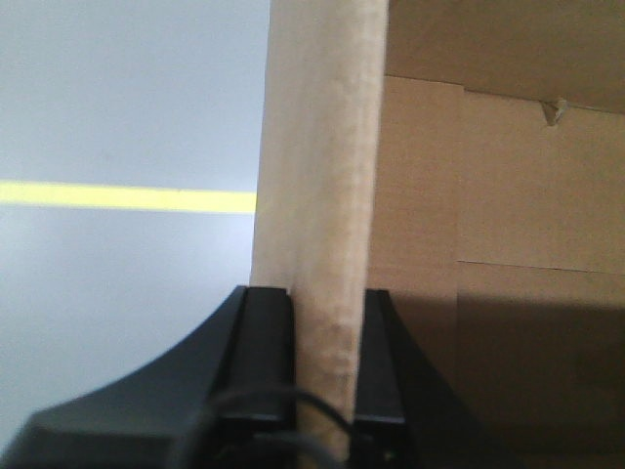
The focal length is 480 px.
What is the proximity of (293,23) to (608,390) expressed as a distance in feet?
1.135

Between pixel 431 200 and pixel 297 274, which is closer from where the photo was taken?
pixel 297 274

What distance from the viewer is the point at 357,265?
0.077 meters

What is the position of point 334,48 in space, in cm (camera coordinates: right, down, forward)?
(0.6, -3.1, 9.0)

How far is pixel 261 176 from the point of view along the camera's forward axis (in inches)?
11.08

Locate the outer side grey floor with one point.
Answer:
[118,88]

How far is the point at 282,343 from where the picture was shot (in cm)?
8.7

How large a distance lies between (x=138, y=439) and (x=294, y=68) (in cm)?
10.3

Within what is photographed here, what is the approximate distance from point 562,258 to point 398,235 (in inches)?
5.27

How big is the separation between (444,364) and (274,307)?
0.851 feet

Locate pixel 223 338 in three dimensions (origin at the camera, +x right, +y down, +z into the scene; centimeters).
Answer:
(-1.4, 2.2, 8.6)

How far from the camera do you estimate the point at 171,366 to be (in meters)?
0.075

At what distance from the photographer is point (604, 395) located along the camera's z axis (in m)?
0.340

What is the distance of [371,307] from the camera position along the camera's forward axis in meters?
0.098

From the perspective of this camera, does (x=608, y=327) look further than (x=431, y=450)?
Yes

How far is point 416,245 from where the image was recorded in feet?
1.086

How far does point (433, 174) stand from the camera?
0.339 meters

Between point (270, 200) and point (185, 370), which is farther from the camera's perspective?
point (270, 200)
